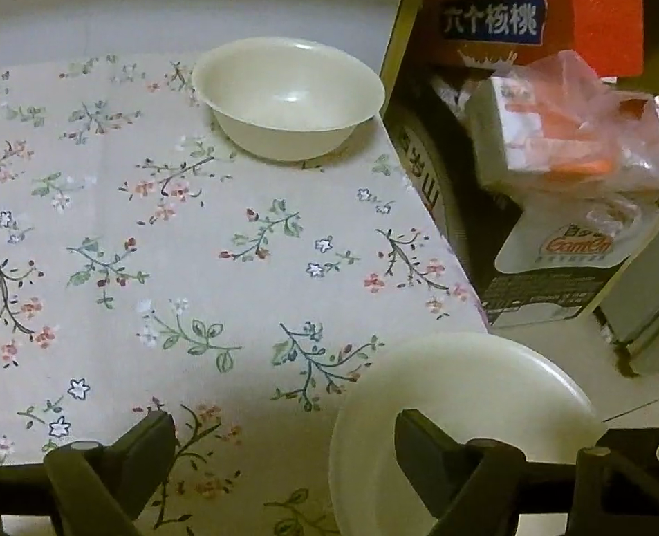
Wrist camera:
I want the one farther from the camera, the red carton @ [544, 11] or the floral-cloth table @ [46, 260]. The red carton is further away.
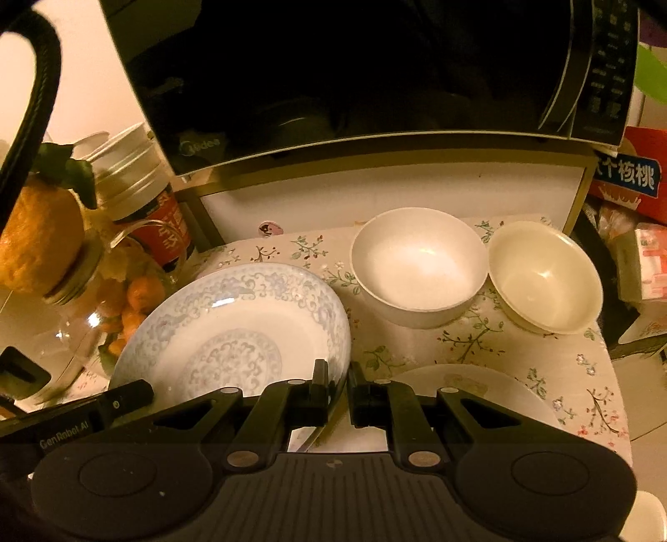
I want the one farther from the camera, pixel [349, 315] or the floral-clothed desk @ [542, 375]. Pixel [349, 315] is further away.
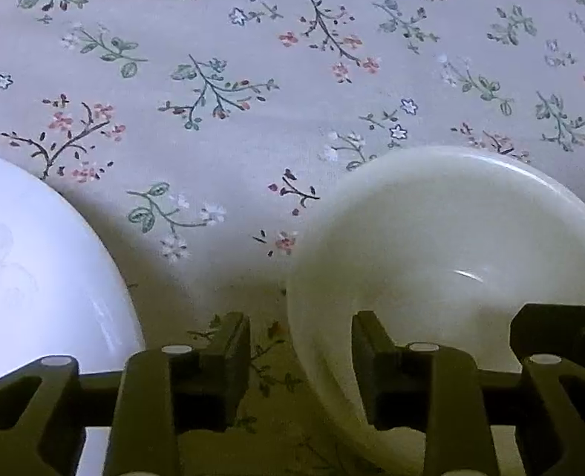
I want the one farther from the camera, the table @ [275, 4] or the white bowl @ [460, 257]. The table is further away.
